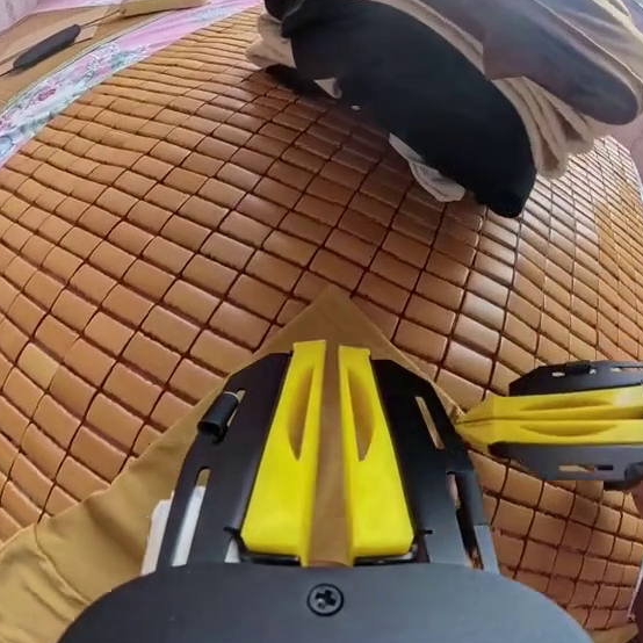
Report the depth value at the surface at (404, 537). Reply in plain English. Relative to the camera, the surface at (404, 537) sits at a depth of 6 centimeters.
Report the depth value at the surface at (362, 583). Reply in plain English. Relative to the camera, the surface at (362, 583) sits at a depth of 4 centimeters.
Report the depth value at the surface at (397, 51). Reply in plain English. Relative to the camera, the surface at (397, 51) sits at a depth of 20 centimeters.
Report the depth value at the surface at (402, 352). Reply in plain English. Relative to the camera, the surface at (402, 352) sits at a depth of 24 centimeters.
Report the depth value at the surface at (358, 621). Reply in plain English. Relative to the camera, the surface at (358, 621) sits at a depth of 4 centimeters.
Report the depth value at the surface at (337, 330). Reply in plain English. Relative to the camera, the surface at (337, 330) sits at a depth of 24 centimeters.
